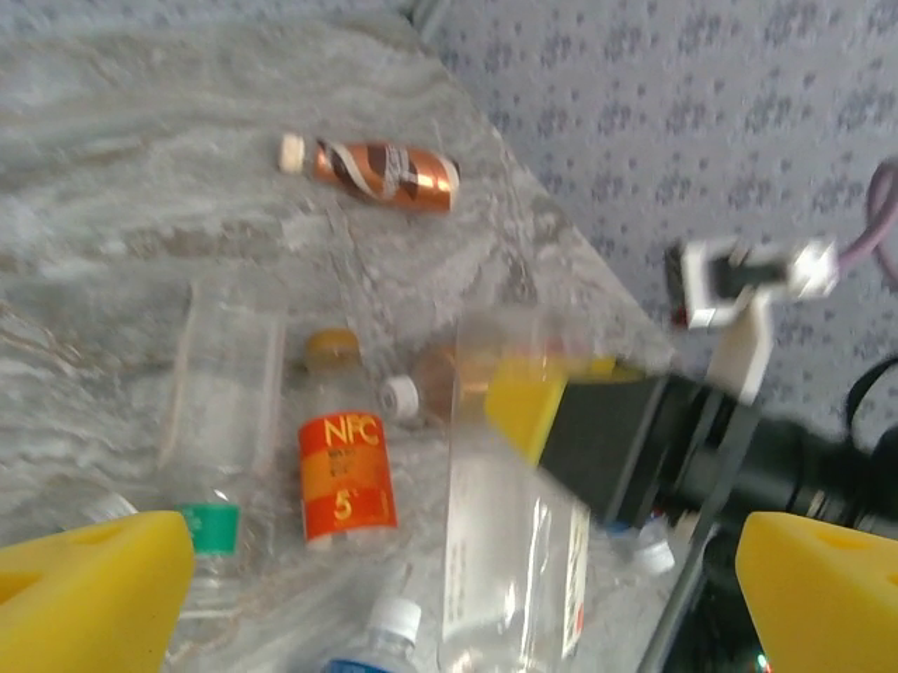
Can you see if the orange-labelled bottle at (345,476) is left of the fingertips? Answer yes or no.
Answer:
Yes
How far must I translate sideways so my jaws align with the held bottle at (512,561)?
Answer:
Right by 0.023m
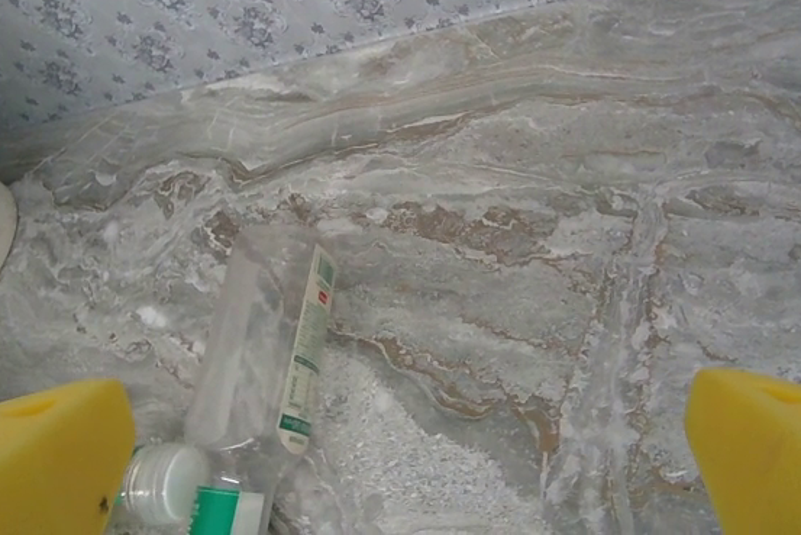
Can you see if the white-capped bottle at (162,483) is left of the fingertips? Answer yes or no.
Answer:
Yes
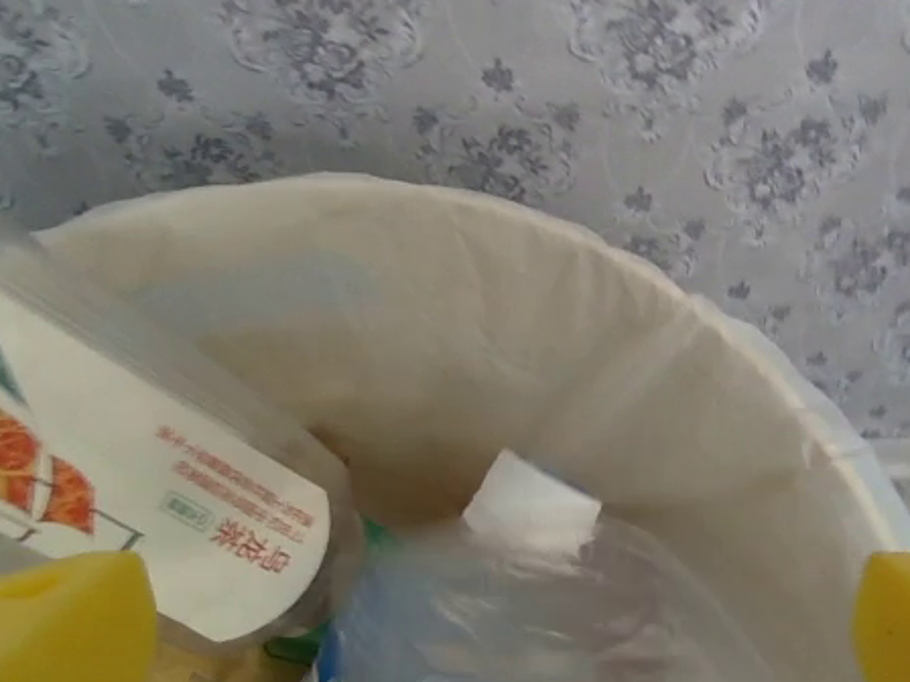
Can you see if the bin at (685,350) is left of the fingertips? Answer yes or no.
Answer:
No
